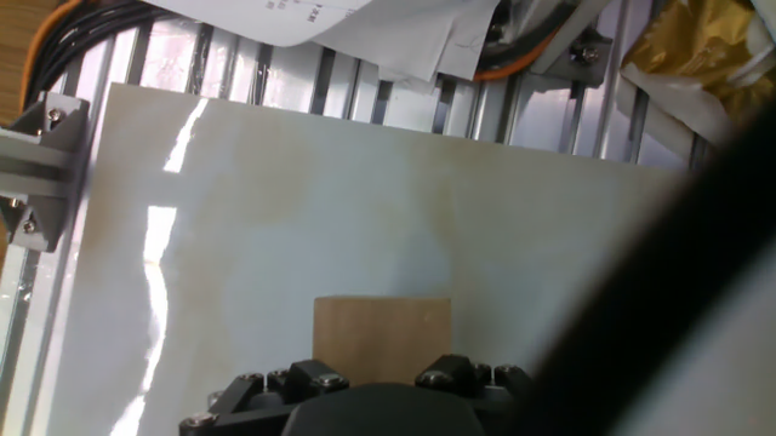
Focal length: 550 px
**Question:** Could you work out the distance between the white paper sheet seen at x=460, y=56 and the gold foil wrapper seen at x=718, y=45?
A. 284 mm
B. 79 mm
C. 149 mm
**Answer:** C. 149 mm

